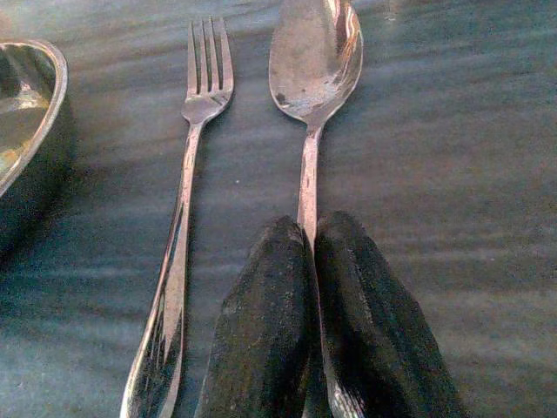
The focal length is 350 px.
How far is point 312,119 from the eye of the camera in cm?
13.1

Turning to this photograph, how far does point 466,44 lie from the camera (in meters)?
0.138

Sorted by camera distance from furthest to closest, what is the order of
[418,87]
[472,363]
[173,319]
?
[418,87] > [173,319] > [472,363]

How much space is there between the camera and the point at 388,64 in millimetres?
141

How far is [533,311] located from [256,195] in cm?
8.5

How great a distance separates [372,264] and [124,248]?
3.63 inches

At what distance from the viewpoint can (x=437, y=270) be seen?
0.097m

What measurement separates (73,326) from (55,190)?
63mm

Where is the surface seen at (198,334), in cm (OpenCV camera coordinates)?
(-2.3, 3.8, 10.2)

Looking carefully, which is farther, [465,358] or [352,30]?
[352,30]

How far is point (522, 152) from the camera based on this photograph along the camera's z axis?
10.9cm

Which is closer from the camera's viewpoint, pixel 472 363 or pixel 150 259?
pixel 472 363

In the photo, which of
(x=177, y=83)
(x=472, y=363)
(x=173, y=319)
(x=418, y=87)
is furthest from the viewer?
(x=177, y=83)

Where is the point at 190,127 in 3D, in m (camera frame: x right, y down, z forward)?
(-0.037, -0.032, 0.149)

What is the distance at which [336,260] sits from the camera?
7.7 cm

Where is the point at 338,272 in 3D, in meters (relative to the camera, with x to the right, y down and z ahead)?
(0.013, 0.014, 0.073)

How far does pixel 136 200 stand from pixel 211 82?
0.065 m

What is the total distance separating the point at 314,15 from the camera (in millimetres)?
152

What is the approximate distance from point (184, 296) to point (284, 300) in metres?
0.055

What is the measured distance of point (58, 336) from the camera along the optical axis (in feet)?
0.381

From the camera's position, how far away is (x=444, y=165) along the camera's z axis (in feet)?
0.372

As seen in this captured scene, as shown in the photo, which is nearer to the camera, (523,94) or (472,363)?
(472,363)

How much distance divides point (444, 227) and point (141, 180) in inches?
4.42
